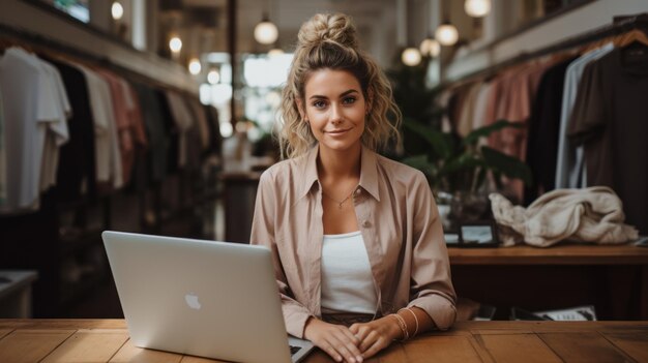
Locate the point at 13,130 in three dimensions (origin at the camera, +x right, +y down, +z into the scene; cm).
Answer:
(-158, -26, 330)

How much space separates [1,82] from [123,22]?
389 centimetres

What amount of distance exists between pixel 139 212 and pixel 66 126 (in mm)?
2921

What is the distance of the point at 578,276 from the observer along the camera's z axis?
238 centimetres

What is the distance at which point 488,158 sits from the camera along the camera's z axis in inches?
102

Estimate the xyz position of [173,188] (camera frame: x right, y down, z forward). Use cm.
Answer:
(-187, 9, 804)

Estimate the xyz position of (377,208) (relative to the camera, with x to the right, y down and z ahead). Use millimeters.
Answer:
(134, 67, 1626)

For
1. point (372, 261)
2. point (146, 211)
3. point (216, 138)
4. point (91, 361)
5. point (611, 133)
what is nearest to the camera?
point (91, 361)

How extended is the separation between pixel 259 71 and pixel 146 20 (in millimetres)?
7796

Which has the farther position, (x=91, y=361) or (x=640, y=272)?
(x=640, y=272)

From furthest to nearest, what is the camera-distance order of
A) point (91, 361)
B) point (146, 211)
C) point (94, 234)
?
point (146, 211), point (94, 234), point (91, 361)

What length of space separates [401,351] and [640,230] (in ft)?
6.36

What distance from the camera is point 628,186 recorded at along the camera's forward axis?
2.89 metres

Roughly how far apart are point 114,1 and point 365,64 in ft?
17.8

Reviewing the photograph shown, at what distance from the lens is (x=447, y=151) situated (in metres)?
2.74

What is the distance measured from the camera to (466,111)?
5.52 m

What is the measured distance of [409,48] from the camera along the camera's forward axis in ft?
26.1

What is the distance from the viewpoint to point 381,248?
1.59m

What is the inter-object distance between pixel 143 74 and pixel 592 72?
4797mm

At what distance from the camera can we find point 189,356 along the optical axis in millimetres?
1298

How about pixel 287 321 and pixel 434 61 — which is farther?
pixel 434 61

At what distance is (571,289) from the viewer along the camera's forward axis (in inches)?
93.9

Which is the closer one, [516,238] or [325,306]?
[325,306]
